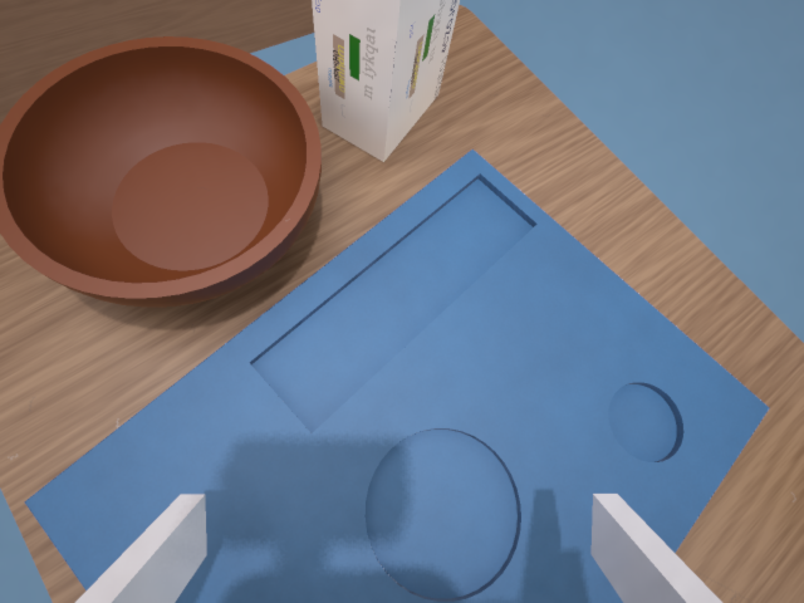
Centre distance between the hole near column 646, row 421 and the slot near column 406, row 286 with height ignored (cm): 10
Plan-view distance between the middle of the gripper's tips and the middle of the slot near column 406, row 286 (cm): 8
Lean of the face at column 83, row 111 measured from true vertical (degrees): 21
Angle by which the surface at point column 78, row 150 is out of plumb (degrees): 37
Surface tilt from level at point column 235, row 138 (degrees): 36
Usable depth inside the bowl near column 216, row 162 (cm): 3
